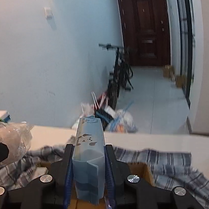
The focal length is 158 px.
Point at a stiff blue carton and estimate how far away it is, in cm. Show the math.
Location: (88, 163)
Endpoints: (72, 160), (104, 160)
Size in the image = 104 − 72 = 32 px
Actual size ≈ 2.1 cm
Distance = focal length × actual size / size in the image = 158 × 2.1 / 32 = 10.4 cm
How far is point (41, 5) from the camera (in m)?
1.037
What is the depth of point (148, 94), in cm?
242.0
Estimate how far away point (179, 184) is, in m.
0.267
